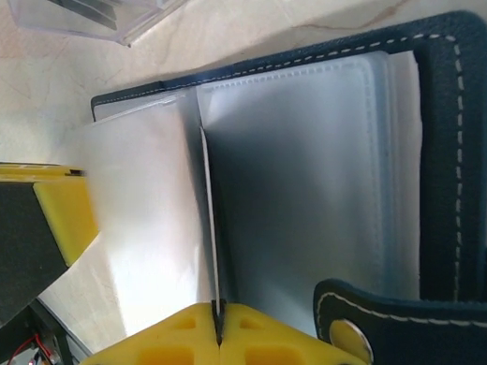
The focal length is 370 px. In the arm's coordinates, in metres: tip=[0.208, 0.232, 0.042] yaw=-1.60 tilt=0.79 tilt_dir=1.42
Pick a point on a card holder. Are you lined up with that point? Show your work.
Card holder: at (444, 346)
Going straight down, the gripper lands at: (275, 284)
Error right in the picture: about 0.046 m
Error up in the picture: about 0.022 m, after correcting for the viewing angle (in raw pixels, the point is below the landing spot)
Picture right, in the arm's axes = (cos(yaw), sin(yaw)) = (cos(-1.60), sin(-1.60)) = (-0.029, -1.000)
Picture up, in the arm's axes = (-sin(yaw), cos(yaw)) = (1.000, -0.029)
Move = error right * picture right + error up * picture up = 0.046 * (-0.029, -1.000) + 0.022 * (1.000, -0.029) = (0.021, -0.047) m
Goal = tip + move = (0.208, 0.232) + (0.021, -0.047) = (0.229, 0.185) m
Length of the move = sqrt(0.021^2 + (-0.047)^2) = 0.051 m
Lined up (within 0.02 m)? 0.051 >= 0.02, so no
